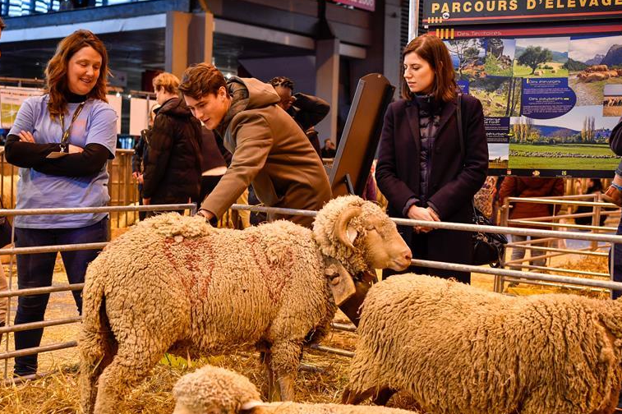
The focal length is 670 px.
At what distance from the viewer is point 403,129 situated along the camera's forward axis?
3.41 meters

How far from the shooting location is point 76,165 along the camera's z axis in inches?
132

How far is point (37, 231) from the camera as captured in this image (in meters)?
3.39

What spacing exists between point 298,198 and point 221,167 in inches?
115

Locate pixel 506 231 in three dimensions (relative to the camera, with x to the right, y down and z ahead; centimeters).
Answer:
(79, 10, 276)

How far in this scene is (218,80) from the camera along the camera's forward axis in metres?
3.12

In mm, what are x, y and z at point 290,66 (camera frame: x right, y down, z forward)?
(-588, -4015, 19273)

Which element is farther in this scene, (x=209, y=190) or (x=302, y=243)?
(x=209, y=190)

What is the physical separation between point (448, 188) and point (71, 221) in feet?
6.22

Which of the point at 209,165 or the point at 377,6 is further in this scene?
the point at 377,6

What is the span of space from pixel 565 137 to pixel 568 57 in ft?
1.78

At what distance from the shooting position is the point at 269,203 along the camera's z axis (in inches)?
141

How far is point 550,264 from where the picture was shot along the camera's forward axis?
862 cm

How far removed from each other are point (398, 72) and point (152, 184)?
14.7m

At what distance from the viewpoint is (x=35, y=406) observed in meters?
2.88

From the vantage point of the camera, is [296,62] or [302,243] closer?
[302,243]

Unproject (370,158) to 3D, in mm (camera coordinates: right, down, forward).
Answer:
(359, -292, 4119)

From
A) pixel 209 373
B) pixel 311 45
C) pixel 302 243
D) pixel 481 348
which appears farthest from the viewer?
pixel 311 45

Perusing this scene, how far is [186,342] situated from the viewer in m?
2.65

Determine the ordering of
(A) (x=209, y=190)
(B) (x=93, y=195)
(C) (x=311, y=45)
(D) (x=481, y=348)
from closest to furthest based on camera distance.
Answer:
(D) (x=481, y=348) → (B) (x=93, y=195) → (A) (x=209, y=190) → (C) (x=311, y=45)

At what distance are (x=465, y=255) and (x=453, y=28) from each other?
2065mm

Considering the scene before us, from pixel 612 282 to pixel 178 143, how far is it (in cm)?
351

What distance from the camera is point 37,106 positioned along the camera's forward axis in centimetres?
348
